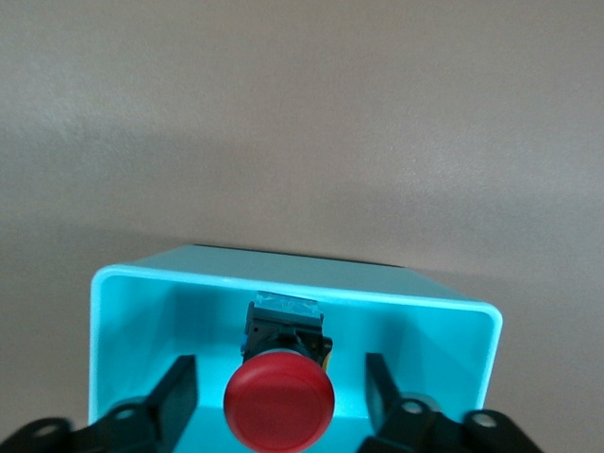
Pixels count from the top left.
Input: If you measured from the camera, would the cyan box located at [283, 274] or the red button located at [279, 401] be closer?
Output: The red button
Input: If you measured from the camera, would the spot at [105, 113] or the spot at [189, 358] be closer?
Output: The spot at [189, 358]
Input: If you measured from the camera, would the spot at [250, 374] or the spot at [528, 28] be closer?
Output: The spot at [250, 374]
